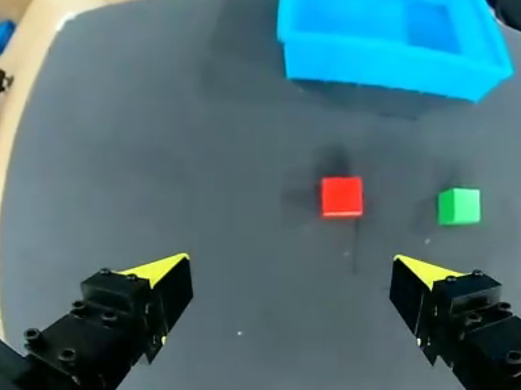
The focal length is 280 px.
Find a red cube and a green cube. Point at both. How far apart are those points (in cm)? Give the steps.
Red cube: pixel (340, 196), depth ≈ 21.1 cm
Green cube: pixel (459, 206), depth ≈ 20.6 cm
Offset across the image ≈ 10.9 cm
Depth offset = 21.1 - 20.6 = 0.5 cm
Distance = sqrt(offset across the image^2 + depth offset^2) = sqrt(10.9^2 + 0.5^2) = 10.9 cm
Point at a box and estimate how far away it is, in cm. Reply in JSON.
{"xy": [393, 19], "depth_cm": 29.5}
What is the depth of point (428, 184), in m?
0.240
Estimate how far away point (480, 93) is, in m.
0.243
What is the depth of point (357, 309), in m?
0.211
